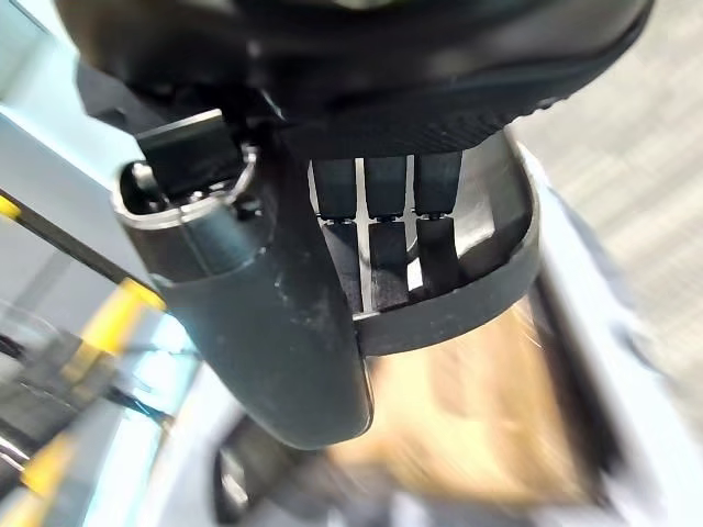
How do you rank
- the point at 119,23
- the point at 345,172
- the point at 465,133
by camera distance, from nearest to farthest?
1. the point at 119,23
2. the point at 465,133
3. the point at 345,172

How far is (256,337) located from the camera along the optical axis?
0.227ft

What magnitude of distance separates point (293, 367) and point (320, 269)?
2.4cm

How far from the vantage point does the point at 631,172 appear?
860 mm

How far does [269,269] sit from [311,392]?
1.46 inches

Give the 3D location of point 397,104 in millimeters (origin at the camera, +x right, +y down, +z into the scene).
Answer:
(8, -27, 54)

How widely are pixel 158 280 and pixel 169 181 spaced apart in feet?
0.060

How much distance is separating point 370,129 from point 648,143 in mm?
1196

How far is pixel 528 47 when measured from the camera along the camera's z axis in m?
0.045

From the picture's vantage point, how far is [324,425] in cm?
9.0

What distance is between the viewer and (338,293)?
7.7 centimetres

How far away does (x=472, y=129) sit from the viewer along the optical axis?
0.062 metres

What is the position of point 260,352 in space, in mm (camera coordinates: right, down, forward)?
(-19, 17, 72)

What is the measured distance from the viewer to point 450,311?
0.107 m

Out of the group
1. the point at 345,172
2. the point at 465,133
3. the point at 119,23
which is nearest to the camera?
the point at 119,23

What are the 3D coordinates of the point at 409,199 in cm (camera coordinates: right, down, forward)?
(2.5, -3.0, 13.6)

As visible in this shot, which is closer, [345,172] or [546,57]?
[546,57]

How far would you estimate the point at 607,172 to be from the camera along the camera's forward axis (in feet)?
2.993

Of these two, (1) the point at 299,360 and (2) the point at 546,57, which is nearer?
(2) the point at 546,57

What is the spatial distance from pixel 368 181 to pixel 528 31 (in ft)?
0.253

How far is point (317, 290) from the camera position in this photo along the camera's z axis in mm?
70

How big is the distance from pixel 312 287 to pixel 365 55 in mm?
41

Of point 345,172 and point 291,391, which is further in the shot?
point 345,172
